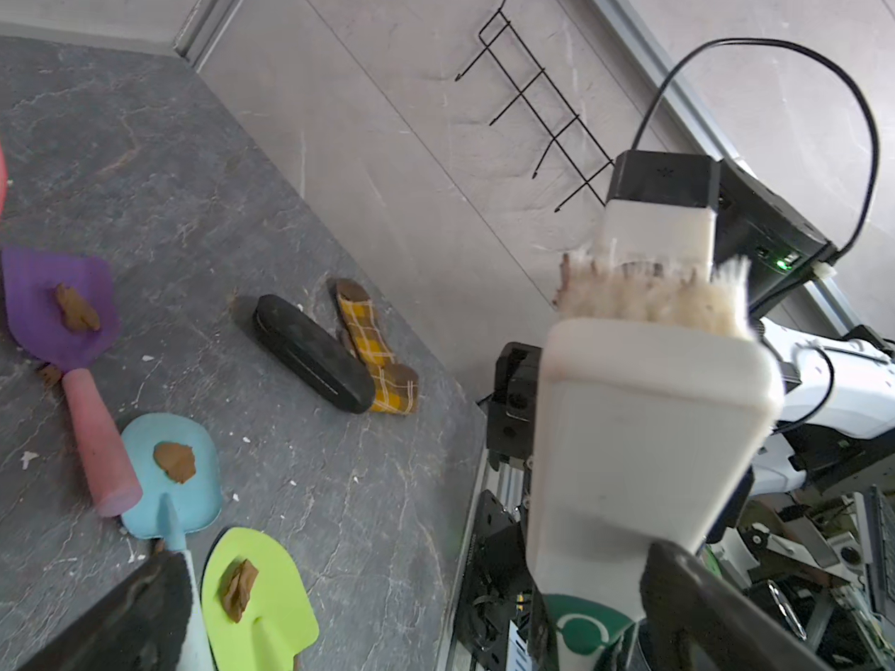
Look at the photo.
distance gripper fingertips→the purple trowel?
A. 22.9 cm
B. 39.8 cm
B

